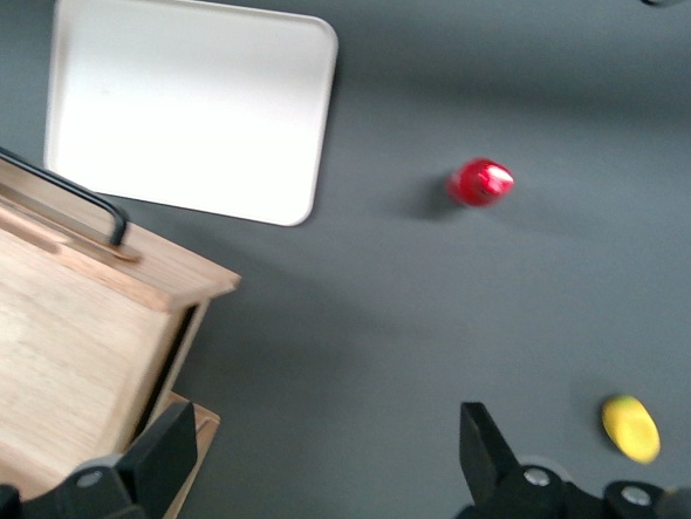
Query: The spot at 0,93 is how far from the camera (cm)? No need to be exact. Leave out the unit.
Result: 62
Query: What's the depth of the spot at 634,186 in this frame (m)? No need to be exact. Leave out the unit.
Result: 0.56
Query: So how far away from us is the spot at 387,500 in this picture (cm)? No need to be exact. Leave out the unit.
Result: 64
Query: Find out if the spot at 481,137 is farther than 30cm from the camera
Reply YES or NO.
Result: YES
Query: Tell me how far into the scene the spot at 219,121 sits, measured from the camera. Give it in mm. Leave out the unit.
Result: 601
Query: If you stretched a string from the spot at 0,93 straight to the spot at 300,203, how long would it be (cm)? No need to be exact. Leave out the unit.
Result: 45
